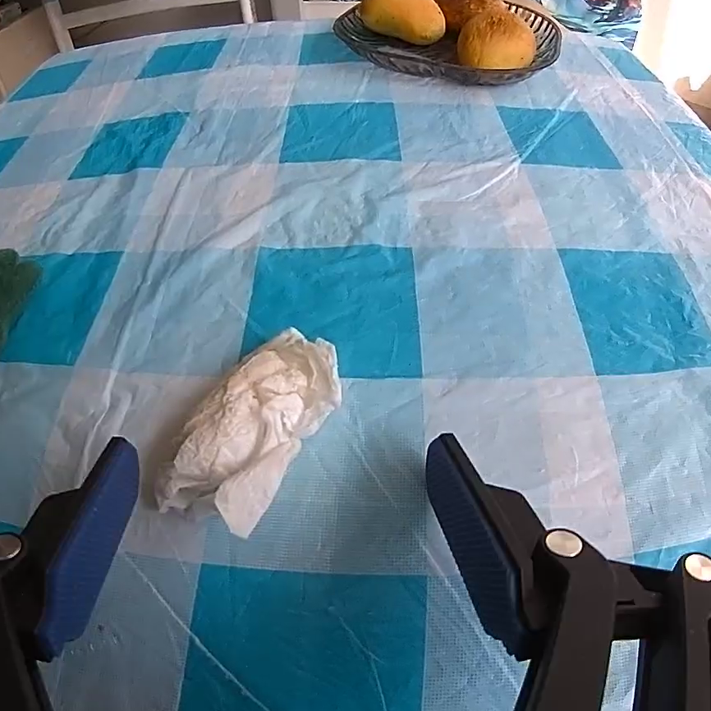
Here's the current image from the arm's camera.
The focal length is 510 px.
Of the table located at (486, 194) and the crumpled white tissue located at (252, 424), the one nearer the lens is the crumpled white tissue.
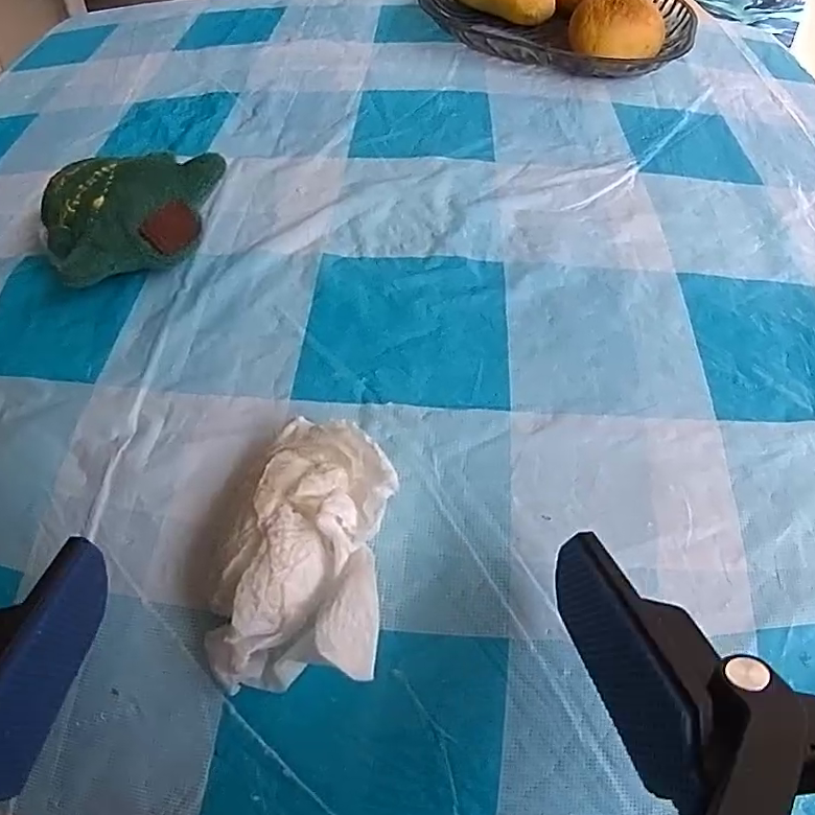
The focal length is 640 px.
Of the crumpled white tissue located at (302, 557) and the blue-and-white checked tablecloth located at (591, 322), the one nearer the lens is the crumpled white tissue.
